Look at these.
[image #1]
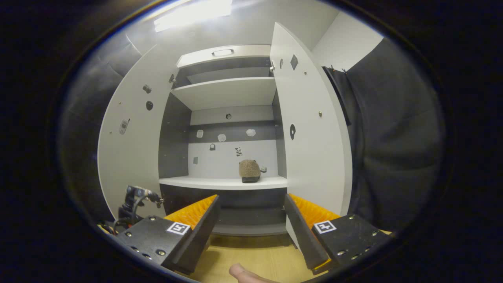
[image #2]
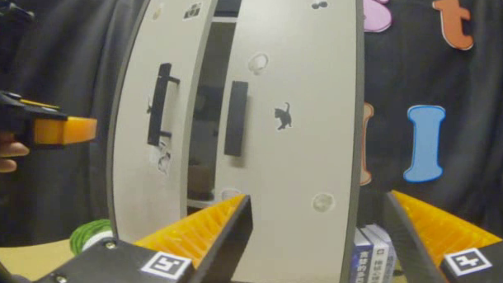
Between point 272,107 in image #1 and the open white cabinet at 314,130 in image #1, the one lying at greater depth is point 272,107 in image #1.
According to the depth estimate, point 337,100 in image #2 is 47.9 centimeters from the camera.
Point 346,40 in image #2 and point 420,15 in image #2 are 61.4 centimeters apart.
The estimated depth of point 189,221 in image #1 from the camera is 7.7 centimeters.
